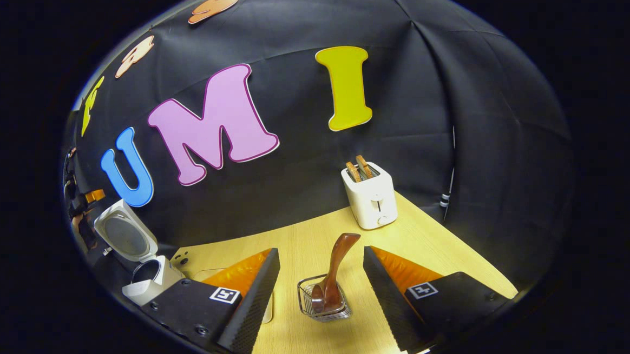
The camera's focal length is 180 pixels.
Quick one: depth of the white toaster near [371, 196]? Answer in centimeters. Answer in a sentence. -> The estimated depth of the white toaster near [371, 196] from the camera is 41.9 centimetres.
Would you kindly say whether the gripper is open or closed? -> The gripper is open.
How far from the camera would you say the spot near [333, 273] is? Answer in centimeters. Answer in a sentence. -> The camera is separated from the spot near [333, 273] by 23.1 centimetres.
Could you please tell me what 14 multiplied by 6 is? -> 14 multiplied by 6 is 84.
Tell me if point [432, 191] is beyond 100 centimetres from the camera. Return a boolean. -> false
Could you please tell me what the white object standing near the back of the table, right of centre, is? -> It is a white toaster with two brown slices sticking out of the top.
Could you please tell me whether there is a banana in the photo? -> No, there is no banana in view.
